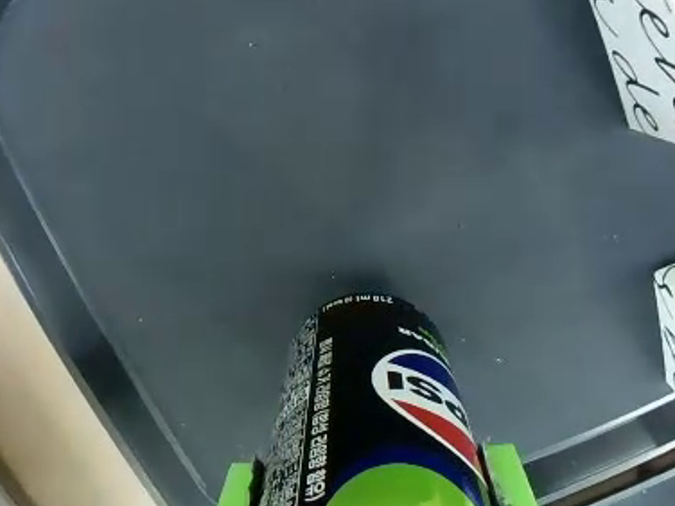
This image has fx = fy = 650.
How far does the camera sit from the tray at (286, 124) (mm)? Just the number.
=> 198
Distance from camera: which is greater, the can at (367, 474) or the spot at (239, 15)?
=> spot at (239, 15)
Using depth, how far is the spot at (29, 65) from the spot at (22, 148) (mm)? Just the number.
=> 28
